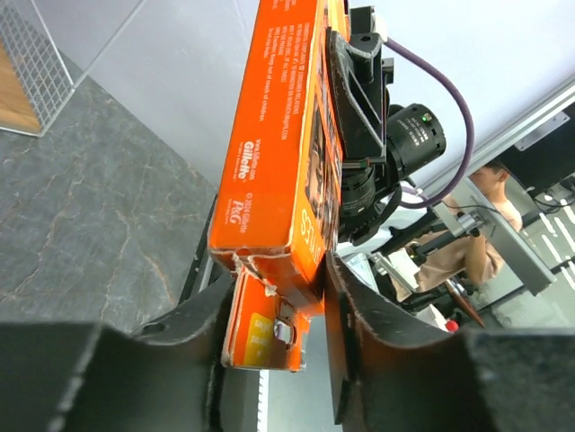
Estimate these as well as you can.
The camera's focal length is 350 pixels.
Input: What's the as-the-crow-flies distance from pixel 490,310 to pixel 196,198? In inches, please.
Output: roughly 152.7 inches
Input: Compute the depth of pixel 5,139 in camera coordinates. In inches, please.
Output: roughly 14.4 inches
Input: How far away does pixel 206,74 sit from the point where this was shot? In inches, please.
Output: roughly 24.3 inches
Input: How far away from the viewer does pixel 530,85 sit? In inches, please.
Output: roughly 26.0 inches
